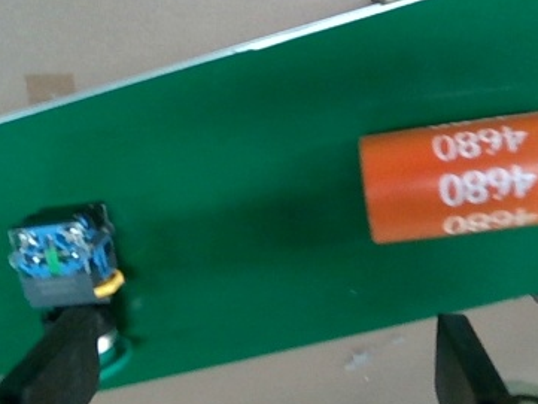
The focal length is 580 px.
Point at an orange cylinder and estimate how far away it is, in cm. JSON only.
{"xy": [497, 173], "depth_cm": 22.0}
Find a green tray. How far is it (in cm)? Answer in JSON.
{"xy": [222, 163], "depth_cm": 26.5}
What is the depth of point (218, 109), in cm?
25.8
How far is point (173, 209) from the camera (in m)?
0.271
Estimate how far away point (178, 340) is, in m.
0.287
